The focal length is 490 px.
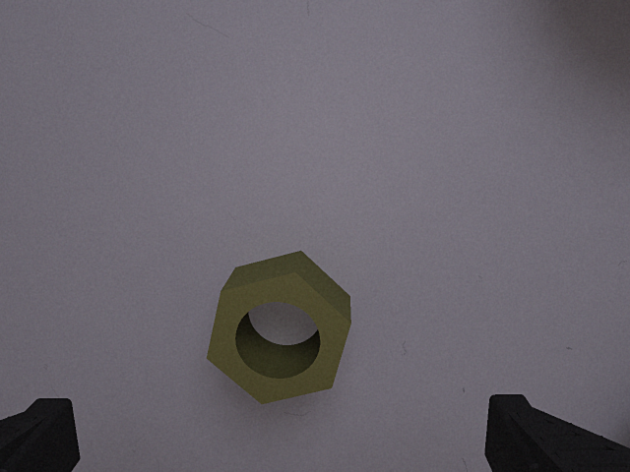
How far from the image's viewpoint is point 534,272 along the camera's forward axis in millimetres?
155

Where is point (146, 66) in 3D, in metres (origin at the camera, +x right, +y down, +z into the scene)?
(-0.049, -0.049, 0.144)

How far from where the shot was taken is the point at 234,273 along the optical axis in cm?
15.3

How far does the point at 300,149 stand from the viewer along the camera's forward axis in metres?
0.149

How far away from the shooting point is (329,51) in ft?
0.460

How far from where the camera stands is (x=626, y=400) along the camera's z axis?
16.6 cm

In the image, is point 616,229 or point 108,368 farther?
point 108,368

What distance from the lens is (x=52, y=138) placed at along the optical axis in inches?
5.98

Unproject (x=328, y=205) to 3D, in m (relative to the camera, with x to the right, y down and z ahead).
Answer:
(0.004, -0.010, 0.153)

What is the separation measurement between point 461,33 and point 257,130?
0.065 meters

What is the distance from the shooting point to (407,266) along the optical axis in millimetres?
157

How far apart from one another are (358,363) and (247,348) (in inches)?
1.56

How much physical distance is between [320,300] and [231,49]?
0.250 feet

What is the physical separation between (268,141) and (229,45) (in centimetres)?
2.9

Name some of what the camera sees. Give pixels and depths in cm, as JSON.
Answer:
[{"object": "nut", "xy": [265, 357], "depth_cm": 15.7}]

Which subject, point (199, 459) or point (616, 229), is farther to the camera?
point (199, 459)

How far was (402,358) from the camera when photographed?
166mm
